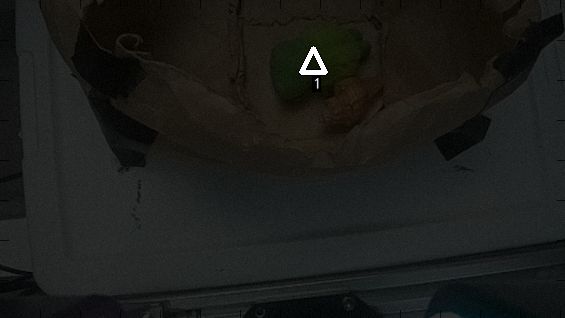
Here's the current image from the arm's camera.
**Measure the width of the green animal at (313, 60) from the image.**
about 4.2 cm

